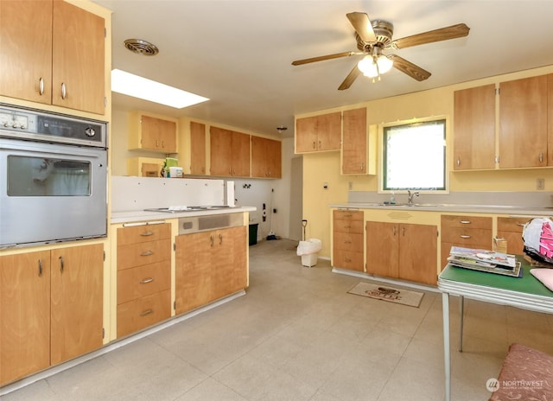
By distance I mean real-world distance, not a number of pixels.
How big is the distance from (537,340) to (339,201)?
2.85 meters

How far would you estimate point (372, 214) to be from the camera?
3.66 metres

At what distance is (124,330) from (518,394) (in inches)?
89.5

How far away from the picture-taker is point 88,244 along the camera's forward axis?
186 centimetres

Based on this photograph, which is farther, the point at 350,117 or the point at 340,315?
the point at 350,117

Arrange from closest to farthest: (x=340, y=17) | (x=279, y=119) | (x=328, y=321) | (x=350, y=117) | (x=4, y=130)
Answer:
(x=4, y=130)
(x=340, y=17)
(x=328, y=321)
(x=350, y=117)
(x=279, y=119)

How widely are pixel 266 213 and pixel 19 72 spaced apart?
217 inches

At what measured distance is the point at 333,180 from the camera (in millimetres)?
4676

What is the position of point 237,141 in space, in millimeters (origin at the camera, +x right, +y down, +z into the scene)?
(-811, -1221, 5672)

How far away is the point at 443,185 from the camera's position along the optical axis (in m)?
3.63

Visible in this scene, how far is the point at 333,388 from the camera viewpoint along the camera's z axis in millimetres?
1644

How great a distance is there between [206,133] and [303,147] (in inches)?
72.4

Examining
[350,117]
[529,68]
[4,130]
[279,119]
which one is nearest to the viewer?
[4,130]

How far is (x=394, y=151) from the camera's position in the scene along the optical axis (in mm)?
4047

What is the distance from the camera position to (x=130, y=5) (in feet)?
6.44

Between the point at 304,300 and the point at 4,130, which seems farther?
the point at 304,300

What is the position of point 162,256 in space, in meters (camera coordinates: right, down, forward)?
(-0.95, 0.46, 2.29)

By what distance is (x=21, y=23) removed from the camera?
1583 mm

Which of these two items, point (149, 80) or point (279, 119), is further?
point (279, 119)

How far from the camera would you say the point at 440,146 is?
12.0ft

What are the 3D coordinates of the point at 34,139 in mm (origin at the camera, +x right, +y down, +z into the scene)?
(-1434, -361, 1628)

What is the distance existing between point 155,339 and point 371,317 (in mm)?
1879

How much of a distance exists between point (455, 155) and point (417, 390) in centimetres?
275
